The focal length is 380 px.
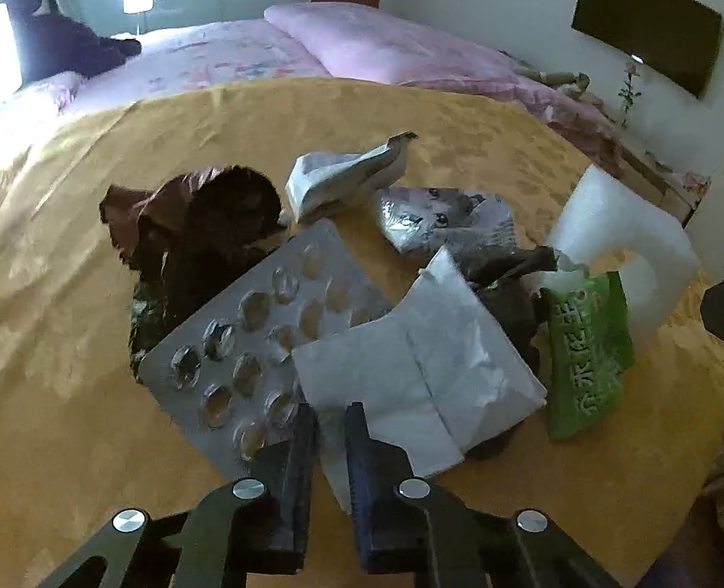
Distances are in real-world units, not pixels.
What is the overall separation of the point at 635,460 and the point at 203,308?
0.199 metres

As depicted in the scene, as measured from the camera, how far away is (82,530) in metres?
0.081

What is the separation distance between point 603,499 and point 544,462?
0.037 m

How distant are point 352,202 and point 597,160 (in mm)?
1029

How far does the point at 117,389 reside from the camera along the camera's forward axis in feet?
0.391

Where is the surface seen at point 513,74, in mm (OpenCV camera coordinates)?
(422, -599, 856)

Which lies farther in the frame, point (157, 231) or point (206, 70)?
point (206, 70)

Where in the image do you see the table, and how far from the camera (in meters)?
(16, 345), 0.118 meters

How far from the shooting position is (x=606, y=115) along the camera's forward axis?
5.346 ft

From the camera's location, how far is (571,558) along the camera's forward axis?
0.050 metres

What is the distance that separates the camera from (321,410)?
11.2 cm

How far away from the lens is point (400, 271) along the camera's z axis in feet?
0.616

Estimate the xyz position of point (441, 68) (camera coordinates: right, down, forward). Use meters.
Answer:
(0.175, -0.472, 0.690)

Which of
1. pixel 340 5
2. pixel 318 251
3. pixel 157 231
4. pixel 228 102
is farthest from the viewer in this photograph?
pixel 340 5

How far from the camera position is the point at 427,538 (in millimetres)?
60

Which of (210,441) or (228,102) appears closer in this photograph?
(210,441)

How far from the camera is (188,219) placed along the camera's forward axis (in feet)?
0.415
